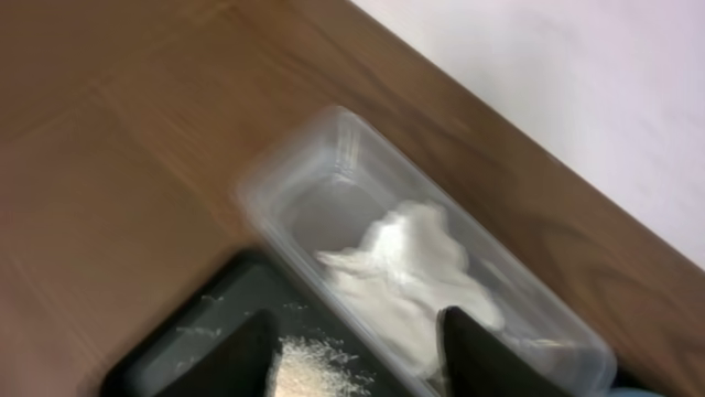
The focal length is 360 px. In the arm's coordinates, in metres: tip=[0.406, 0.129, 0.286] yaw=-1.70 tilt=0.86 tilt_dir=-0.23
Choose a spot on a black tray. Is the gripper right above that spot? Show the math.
Black tray: at (250, 286)
Spot straight below the gripper: (319, 342)
Offset right in the picture ≈ -0.076 m
Offset up in the picture ≈ 0.056 m
Picture right, in the arm's axes = (cos(yaw), sin(yaw)) = (cos(-1.70), sin(-1.70)) = (-0.129, -0.992)
Picture up, in the arm's axes = (-sin(yaw), cos(yaw)) = (0.992, -0.129)
Move = offset right * picture right + offset up * picture up = -0.076 * (-0.129, -0.992) + 0.056 * (0.992, -0.129) = (0.065, 0.068) m
Goal = tip + move = (0.406, 0.129) + (0.065, 0.068) = (0.471, 0.197) m
Distance to move = sqrt(0.065^2 + 0.068^2) = 0.094 m
Lined up (within 0.02 m)? 0.094 >= 0.02, so no
